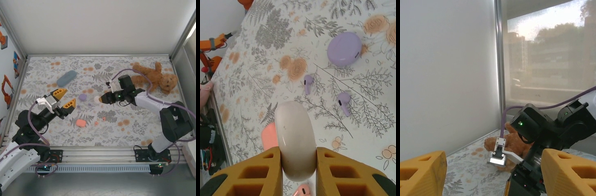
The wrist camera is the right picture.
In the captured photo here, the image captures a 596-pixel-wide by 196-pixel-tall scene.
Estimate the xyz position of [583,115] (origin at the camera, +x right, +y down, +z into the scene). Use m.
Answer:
(0.169, 0.034, 0.325)

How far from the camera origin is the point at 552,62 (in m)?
0.85

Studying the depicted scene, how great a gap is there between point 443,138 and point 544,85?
61.0cm

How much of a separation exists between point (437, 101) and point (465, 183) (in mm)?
379

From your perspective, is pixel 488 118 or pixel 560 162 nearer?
pixel 560 162

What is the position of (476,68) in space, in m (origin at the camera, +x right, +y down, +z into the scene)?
(-0.121, -0.169, 0.901)

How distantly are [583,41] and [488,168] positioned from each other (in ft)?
2.30

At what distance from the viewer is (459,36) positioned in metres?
0.80

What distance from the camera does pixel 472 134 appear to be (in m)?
0.94

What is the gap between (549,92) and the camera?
0.90 m

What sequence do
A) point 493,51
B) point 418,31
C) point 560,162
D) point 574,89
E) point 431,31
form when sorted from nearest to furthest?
1. point 560,162
2. point 418,31
3. point 431,31
4. point 574,89
5. point 493,51

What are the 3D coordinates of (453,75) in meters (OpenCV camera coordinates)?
(-0.224, -0.112, 0.796)

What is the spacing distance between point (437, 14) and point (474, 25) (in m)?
0.21

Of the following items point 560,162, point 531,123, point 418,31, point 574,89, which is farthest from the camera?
point 574,89

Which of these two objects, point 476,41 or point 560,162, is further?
point 476,41

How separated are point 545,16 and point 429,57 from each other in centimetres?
60.9

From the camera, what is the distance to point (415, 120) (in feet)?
2.21

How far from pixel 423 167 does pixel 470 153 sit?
73.9 cm

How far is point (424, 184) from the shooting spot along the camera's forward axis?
0.213 ft

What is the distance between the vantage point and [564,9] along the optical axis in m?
0.77

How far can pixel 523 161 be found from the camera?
312 mm

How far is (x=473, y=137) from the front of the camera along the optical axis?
37.05 inches
